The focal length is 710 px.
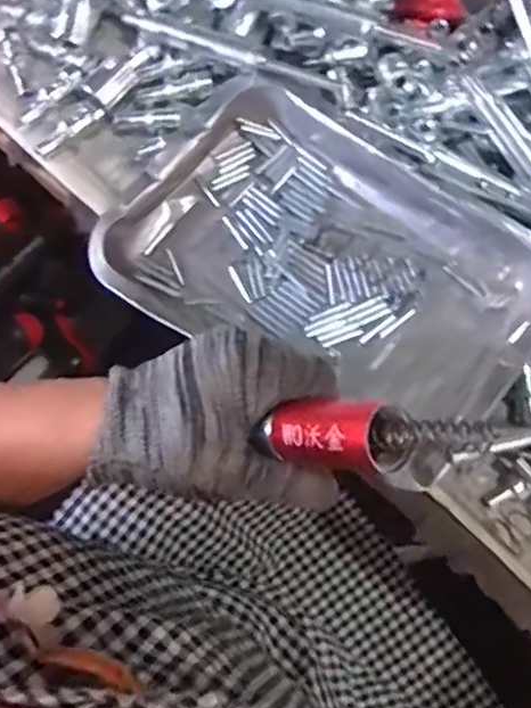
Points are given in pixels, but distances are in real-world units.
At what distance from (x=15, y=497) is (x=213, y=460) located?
0.12 metres

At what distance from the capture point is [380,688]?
1.911 feet

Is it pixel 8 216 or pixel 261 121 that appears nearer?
pixel 261 121

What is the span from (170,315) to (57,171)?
0.15m

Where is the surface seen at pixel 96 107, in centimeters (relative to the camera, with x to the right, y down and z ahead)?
(-11.6, -16.8, 47.7)

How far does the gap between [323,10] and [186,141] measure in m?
0.12

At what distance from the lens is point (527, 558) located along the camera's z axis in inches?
16.70

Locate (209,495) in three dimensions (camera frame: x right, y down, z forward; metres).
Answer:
(-0.026, 0.065, 0.329)

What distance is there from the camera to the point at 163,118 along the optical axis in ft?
1.55

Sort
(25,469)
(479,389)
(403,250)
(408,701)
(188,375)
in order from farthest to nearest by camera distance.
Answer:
1. (408,701)
2. (403,250)
3. (479,389)
4. (25,469)
5. (188,375)

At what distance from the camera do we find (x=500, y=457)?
439 mm

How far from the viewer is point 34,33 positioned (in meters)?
0.50

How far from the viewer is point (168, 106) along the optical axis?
477 mm

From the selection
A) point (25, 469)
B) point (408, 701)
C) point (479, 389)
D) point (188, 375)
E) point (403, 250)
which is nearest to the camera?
point (188, 375)

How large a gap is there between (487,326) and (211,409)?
0.657 feet

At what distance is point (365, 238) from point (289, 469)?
185 mm

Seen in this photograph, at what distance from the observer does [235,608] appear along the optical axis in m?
0.49

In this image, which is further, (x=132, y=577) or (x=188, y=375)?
(x=132, y=577)

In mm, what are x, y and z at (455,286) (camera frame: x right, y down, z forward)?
(120, -43, 446)

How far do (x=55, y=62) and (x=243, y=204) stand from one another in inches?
6.59

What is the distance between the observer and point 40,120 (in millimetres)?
484

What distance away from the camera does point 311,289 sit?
0.45 metres
